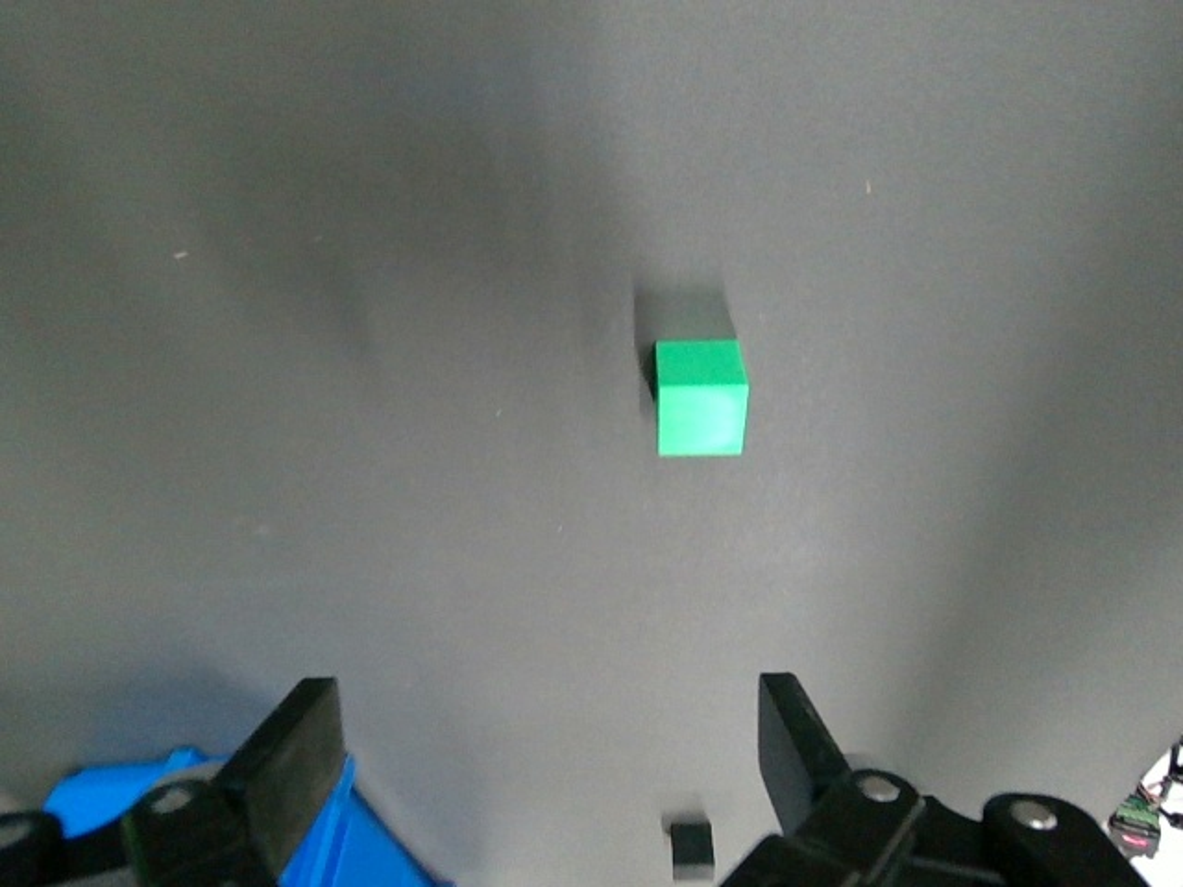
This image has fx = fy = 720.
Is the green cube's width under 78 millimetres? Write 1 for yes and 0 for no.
1
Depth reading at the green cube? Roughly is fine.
290 millimetres
